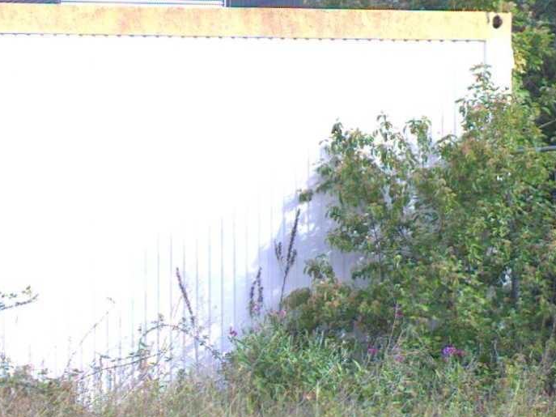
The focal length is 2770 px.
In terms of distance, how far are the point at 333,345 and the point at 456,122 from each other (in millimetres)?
1665

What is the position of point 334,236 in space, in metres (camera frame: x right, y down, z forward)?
(0.37, 0.18, 17.96)

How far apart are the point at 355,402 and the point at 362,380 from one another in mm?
949

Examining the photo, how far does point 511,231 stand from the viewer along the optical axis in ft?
58.9

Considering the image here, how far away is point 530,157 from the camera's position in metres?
17.5

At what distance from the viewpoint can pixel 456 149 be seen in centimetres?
1788

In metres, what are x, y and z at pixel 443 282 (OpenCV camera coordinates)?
(1.06, 0.48, 17.81)

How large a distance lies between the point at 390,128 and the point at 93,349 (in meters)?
2.40

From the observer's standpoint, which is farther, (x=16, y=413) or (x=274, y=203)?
(x=274, y=203)

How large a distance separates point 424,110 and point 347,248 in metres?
1.03

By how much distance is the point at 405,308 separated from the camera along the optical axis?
17483mm

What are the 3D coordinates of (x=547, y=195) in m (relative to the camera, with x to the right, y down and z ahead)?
(1.73, -0.08, 17.83)

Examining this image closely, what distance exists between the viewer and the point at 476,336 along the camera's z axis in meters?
17.6

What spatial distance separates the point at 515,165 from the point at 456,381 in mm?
1487

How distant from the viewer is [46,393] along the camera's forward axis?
1563cm

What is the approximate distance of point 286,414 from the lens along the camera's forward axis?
51.9 ft

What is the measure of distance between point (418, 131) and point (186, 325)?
6.37 feet

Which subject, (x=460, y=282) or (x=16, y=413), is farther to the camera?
(x=460, y=282)

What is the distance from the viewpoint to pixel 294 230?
1793 centimetres

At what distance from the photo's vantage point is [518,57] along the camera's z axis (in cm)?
1823
